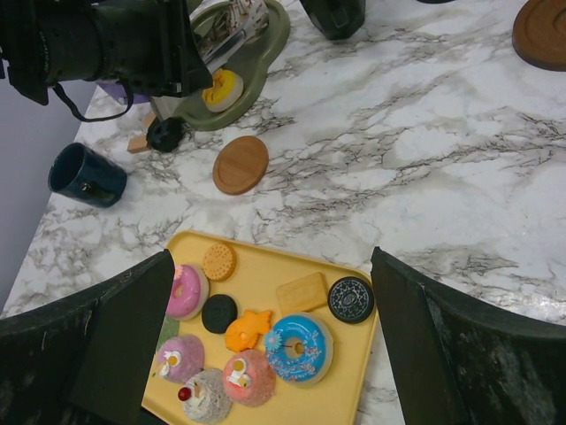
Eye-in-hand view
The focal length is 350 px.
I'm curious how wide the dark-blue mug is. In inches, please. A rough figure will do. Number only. 3
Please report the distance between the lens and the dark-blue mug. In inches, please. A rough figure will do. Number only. 21
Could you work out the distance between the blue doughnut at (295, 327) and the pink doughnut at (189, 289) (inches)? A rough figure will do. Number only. 6
